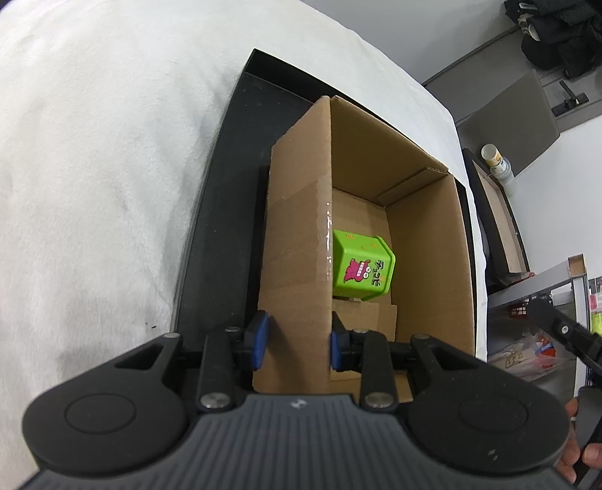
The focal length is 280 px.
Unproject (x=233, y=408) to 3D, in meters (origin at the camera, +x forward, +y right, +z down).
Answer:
(0.058, -0.016, 0.037)

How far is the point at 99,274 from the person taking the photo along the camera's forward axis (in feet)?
0.496

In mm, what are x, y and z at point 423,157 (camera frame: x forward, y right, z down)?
(212, 104, -80)

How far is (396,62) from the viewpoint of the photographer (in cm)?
132.4

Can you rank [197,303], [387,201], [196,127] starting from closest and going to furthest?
[197,303] < [196,127] < [387,201]

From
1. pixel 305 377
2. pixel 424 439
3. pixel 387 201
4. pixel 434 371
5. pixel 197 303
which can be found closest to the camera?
pixel 424 439

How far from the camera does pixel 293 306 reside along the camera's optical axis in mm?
132

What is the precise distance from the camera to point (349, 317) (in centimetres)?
21.3

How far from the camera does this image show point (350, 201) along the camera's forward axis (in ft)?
0.858

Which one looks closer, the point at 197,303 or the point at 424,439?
the point at 424,439

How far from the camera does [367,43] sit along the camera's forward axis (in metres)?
0.486

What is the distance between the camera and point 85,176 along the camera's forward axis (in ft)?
0.510

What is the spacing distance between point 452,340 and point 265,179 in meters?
0.208

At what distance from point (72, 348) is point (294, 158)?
190mm

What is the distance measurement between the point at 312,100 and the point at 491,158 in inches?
28.93

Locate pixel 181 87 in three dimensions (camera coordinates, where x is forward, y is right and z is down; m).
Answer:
(0.218, -0.113, -0.157)

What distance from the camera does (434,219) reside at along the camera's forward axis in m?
0.235

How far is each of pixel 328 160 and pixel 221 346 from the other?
0.344 ft

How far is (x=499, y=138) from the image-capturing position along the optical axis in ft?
2.338

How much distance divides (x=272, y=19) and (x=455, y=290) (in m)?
0.460

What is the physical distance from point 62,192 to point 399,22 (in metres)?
1.676

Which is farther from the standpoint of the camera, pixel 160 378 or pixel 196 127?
pixel 196 127

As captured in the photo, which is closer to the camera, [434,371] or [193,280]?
[434,371]
